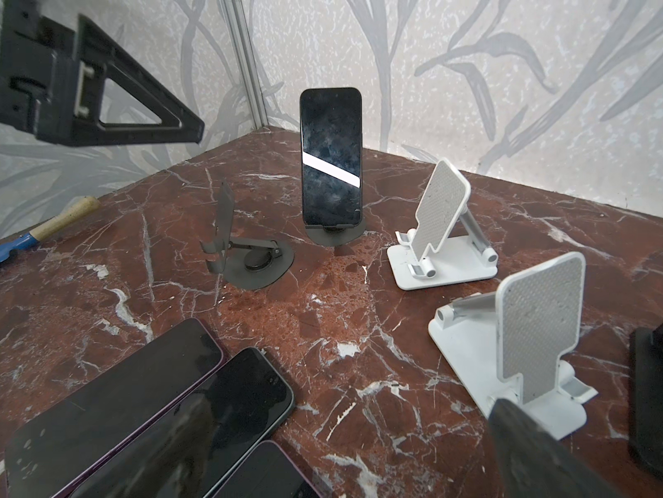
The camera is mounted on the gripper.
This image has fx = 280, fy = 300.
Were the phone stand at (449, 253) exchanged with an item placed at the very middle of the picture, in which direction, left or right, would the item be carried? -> right
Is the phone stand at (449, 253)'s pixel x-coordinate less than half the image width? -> no
